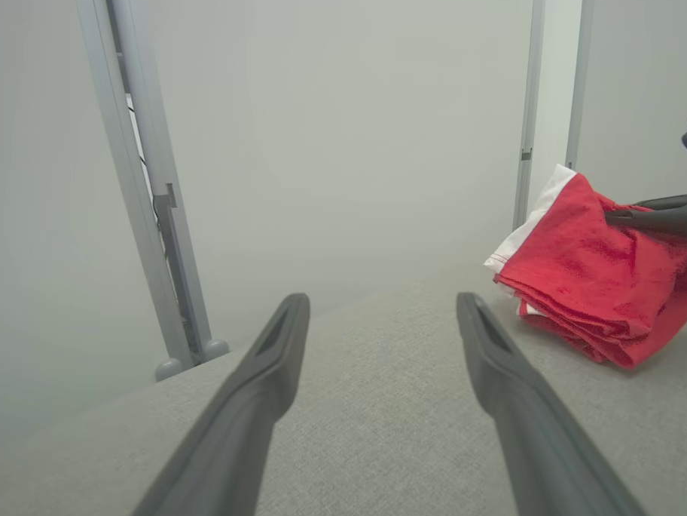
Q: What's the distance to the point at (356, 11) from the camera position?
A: 66.9 cm.
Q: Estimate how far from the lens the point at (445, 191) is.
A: 90.0 cm.
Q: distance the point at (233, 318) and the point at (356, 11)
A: 58.2 cm.
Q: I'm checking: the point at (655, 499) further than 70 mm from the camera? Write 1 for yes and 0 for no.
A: 1
